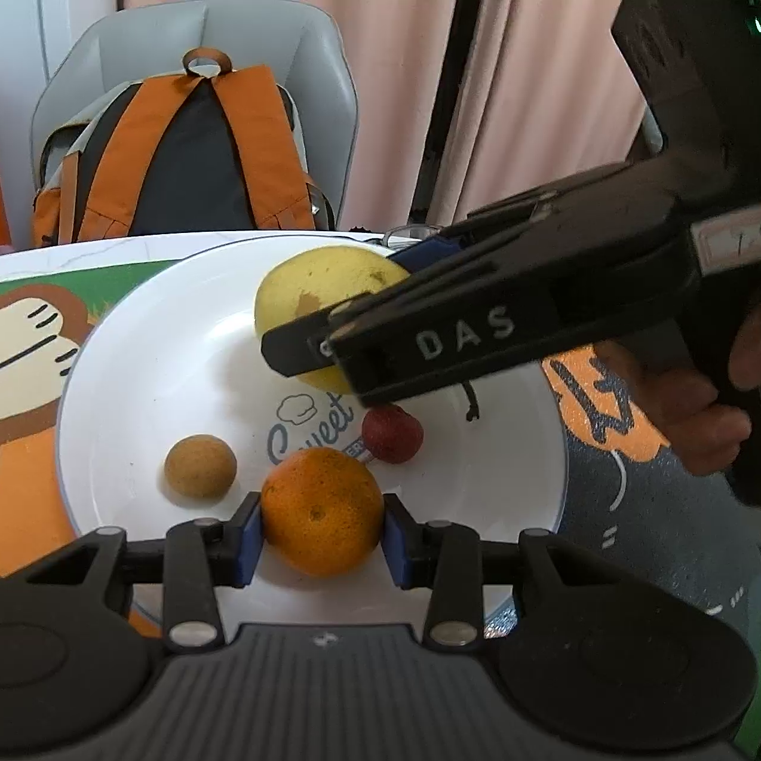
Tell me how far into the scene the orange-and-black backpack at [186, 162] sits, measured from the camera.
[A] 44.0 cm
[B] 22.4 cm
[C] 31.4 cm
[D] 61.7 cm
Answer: [A] 44.0 cm
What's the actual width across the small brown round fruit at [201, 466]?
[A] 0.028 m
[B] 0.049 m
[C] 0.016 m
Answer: [A] 0.028 m
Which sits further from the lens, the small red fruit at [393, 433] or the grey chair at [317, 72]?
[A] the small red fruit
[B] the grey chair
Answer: [B] the grey chair
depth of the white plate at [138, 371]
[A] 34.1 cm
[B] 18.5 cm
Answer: [B] 18.5 cm
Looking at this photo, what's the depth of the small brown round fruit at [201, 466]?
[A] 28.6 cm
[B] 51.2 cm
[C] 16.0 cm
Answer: [C] 16.0 cm
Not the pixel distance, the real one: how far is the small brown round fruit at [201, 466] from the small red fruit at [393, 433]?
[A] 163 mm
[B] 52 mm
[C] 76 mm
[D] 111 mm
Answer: [C] 76 mm
